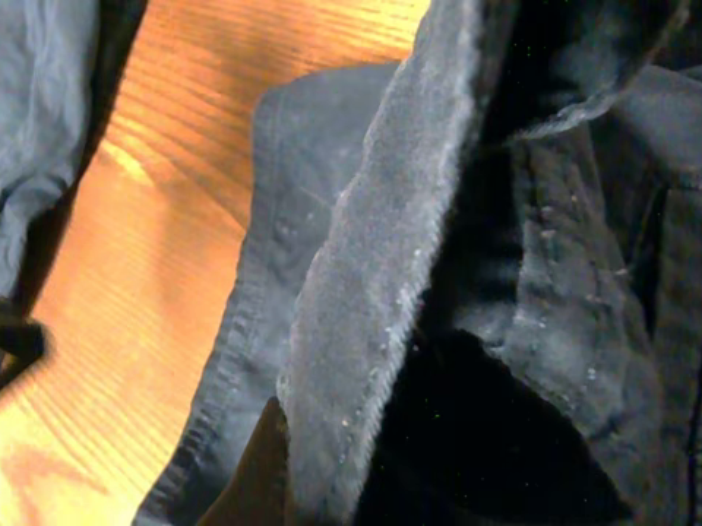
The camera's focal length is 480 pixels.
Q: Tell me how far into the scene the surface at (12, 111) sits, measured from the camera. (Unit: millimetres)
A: It's 315 millimetres away.
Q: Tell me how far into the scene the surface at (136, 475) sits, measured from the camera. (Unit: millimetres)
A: It's 271 millimetres away.
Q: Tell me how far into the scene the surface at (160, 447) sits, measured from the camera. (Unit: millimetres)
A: It's 268 millimetres away.
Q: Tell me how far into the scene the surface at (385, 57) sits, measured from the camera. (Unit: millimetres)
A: It's 252 millimetres away.
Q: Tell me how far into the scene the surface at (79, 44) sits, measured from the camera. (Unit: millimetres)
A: It's 289 millimetres away.
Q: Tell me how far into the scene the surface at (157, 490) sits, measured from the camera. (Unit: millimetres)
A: It's 244 millimetres away.
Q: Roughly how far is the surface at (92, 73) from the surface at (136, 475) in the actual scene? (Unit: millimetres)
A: 257 millimetres
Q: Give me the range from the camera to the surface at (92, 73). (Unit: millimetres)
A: 298 millimetres, roughly.
